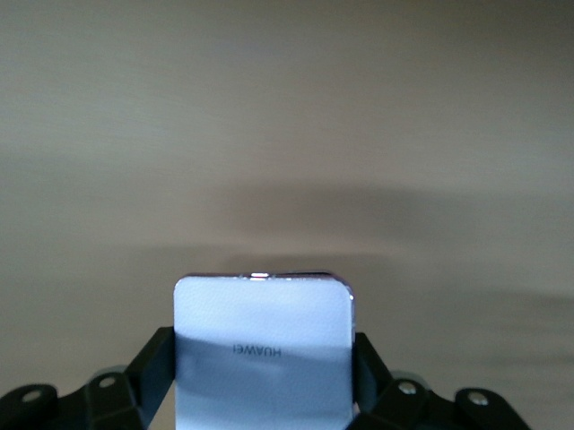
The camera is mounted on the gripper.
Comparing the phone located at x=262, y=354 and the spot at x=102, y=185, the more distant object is the spot at x=102, y=185.
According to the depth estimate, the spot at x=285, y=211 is 212 millimeters from the camera.
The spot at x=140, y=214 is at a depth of 207 millimeters.
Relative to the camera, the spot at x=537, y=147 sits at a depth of 215 millimeters.
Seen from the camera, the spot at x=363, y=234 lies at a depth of 217 millimeters.
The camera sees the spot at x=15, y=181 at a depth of 200 millimeters.
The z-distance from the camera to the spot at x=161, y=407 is 226 millimeters.
